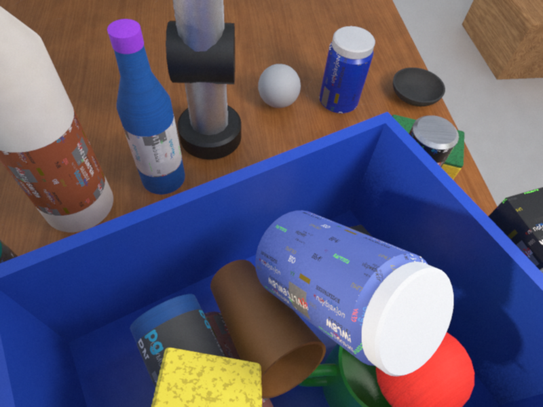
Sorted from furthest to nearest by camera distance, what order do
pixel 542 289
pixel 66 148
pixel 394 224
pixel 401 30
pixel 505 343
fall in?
pixel 401 30, pixel 394 224, pixel 66 148, pixel 505 343, pixel 542 289

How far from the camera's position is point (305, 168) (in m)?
0.413

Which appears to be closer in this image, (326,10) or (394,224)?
(394,224)

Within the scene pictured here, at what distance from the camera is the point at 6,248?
0.406m

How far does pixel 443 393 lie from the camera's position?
0.965ft

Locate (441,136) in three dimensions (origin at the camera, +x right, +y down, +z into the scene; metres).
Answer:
(0.193, -0.076, 0.467)

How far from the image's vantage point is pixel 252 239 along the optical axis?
1.571 ft

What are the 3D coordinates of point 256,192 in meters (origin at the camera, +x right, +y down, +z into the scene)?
(-0.014, -0.011, 0.401)

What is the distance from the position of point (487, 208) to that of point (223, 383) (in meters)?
0.462

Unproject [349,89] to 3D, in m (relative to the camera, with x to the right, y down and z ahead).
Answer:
(0.118, -0.172, 0.621)

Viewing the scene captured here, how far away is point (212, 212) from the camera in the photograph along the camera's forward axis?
1.276 feet

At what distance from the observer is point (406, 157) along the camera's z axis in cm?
41.4

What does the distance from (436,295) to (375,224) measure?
0.256 metres

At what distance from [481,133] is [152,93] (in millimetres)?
1897

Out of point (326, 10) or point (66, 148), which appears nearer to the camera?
point (66, 148)

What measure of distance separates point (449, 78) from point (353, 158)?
6.589 ft

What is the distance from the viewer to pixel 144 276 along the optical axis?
16.44 inches

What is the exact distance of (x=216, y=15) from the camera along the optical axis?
440mm

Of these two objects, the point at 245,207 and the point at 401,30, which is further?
the point at 401,30

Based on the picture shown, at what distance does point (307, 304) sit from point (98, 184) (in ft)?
1.066

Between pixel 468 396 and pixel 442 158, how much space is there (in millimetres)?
266

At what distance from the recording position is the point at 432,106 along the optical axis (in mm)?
692

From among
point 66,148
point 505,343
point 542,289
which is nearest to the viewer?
point 542,289
